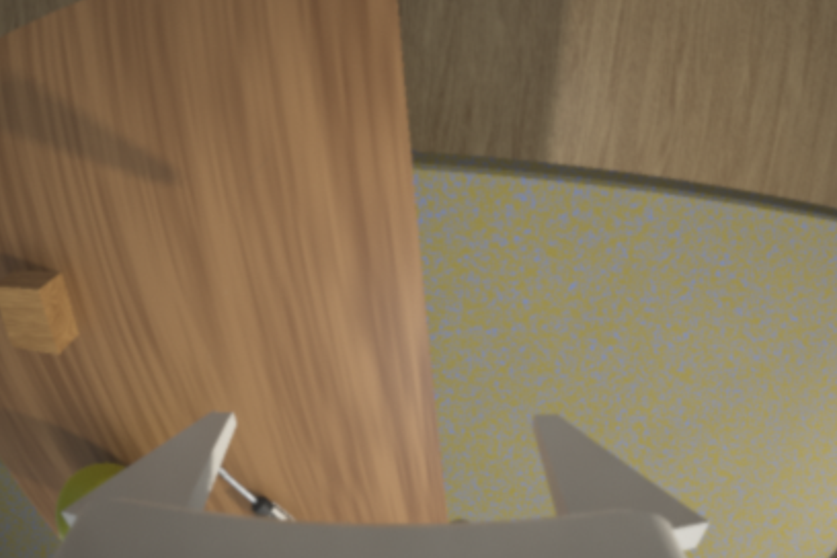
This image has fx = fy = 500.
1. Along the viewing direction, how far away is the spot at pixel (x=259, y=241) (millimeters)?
Its depth is about 195 mm.
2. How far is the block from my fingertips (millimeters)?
About 187 mm.
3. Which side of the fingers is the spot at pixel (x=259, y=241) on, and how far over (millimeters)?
Roughly 54 mm to the left.
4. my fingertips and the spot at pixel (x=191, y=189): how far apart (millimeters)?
approx 125 mm
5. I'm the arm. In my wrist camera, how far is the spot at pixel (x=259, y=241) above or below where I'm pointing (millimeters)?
Jog 27 mm up.
